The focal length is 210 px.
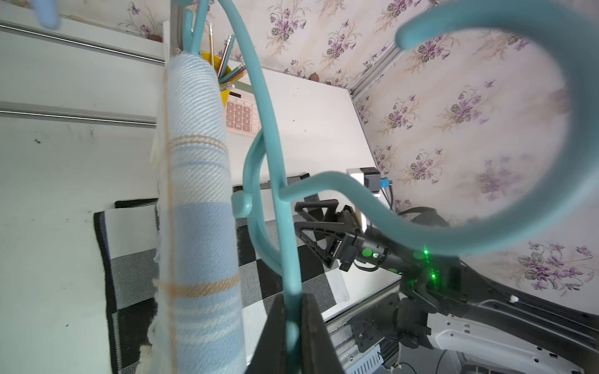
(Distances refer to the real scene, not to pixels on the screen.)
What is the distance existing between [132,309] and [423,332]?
0.543 m

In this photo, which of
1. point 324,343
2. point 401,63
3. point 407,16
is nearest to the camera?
point 324,343

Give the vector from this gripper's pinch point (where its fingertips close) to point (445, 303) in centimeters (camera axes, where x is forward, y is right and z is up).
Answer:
(21.9, 22.4, -11.7)

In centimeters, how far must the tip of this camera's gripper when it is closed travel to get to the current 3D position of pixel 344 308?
51.9

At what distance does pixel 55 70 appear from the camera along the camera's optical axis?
0.390 m

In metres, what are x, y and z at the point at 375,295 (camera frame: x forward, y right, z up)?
(0.597, 0.226, -0.296)

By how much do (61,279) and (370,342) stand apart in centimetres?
62.1

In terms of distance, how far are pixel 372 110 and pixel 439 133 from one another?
0.950 feet

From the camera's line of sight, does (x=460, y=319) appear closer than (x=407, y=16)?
Yes

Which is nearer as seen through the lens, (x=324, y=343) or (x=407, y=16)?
(x=324, y=343)

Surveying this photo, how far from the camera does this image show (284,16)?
0.600 m

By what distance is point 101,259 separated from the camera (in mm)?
338

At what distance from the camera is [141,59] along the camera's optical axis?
0.483 m

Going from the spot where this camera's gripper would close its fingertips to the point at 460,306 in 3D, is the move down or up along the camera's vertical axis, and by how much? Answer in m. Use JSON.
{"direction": "down", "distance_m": 0.118}

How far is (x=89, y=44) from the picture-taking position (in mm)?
434

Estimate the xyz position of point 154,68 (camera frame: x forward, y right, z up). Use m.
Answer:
(0.492, -0.332, 0.257)

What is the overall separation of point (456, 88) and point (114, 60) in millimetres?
933

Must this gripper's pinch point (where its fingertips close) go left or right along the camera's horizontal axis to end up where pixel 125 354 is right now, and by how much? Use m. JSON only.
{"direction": "left", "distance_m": 0.253}

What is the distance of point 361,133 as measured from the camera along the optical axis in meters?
0.842

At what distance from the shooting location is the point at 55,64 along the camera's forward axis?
394mm

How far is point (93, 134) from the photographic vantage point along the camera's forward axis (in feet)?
1.275

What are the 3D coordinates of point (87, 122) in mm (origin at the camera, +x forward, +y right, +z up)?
(389, -388, 109)

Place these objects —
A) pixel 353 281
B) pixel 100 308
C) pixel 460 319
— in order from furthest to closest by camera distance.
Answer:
pixel 353 281 > pixel 460 319 > pixel 100 308

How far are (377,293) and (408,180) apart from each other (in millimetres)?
423

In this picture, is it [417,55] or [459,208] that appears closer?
[459,208]

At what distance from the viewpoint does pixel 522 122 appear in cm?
55.9

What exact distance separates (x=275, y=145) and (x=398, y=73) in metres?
0.920
